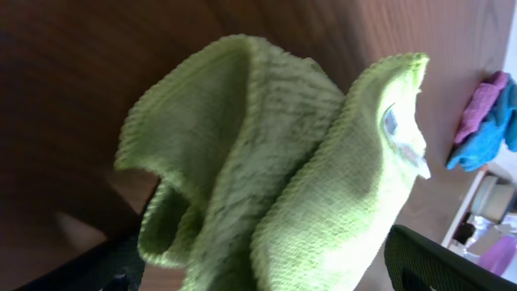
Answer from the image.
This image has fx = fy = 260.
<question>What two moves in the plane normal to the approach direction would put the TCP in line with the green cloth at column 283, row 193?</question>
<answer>The move is 8mm right and 23mm up.</answer>
